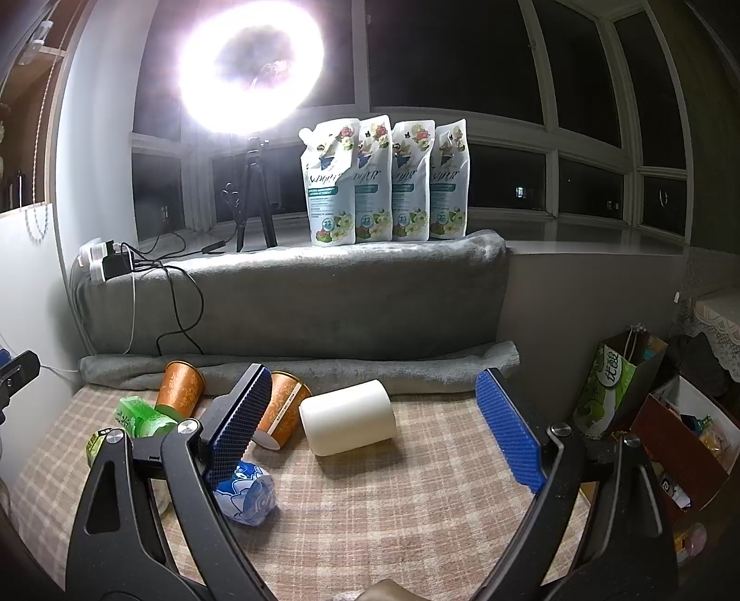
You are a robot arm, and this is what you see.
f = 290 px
Question: Tell me the distance from the camera to the cream cup at column 348, row 417.
Answer: approx. 28.2 centimetres

Question: So which is further, the checked tablecloth at column 416, row 499 or point column 449, row 85?
Answer: point column 449, row 85

Question: Roughly how far is the orange paper cup at column 179, row 389 from the cream cup at column 348, row 417 in the actual scene?
Answer: approx. 25.5 centimetres

Question: Please report the distance between the lens and the orange paper cup at column 179, row 389.
Answer: approx. 32.4 centimetres

Question: Give me the direct distance from the grey blanket at column 296, row 296 to the checked tablecloth at column 416, row 499.
Answer: approx. 30.3 centimetres

Question: Let me know the depth of point column 506, row 117.
Answer: approx. 101.5 centimetres

Question: What is the true 3D distance from point column 506, row 117 to point column 171, row 334?
Answer: approx. 143.4 centimetres

